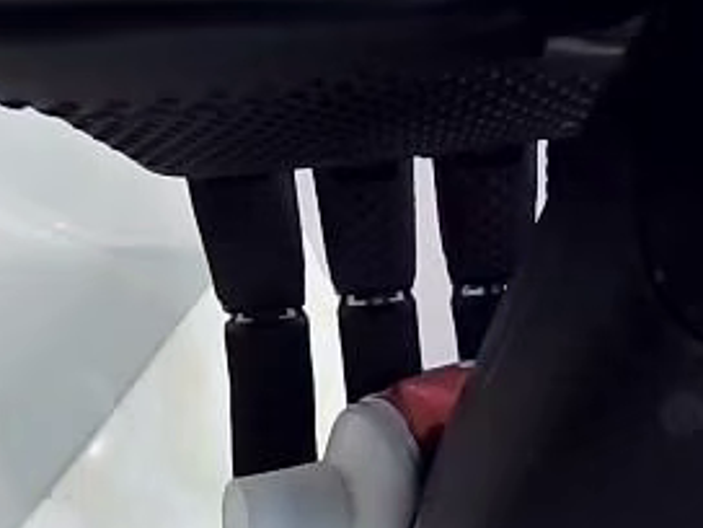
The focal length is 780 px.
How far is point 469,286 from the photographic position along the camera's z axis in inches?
5.29

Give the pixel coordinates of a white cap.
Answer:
(298, 503)

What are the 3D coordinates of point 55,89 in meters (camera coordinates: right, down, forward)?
(-0.025, -0.014, 0.072)

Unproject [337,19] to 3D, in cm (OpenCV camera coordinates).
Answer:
(-0.1, -1.7, 5.9)

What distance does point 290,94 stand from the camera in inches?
2.87

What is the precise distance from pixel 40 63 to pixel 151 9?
0.045 ft

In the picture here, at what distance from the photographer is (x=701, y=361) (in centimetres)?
4.5

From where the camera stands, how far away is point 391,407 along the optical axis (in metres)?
0.102

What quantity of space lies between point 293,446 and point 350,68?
91 mm

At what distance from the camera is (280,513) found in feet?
0.330

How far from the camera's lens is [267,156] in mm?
87

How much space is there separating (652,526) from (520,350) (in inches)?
0.63

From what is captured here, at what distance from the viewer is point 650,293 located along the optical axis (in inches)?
1.78

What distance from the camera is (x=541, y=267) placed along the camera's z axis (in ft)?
0.177

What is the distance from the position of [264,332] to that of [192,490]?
0.320m
